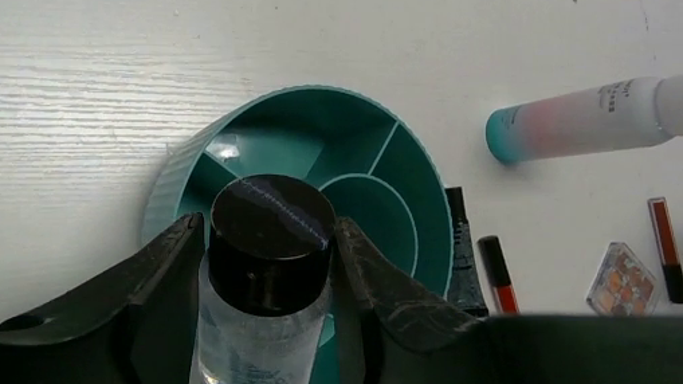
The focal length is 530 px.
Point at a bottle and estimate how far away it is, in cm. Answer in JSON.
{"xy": [640, 112], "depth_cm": 31.6}
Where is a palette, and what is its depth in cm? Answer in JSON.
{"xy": [623, 290], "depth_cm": 47.3}
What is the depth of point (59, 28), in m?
0.29
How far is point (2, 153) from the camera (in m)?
0.27
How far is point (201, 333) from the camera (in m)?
0.15
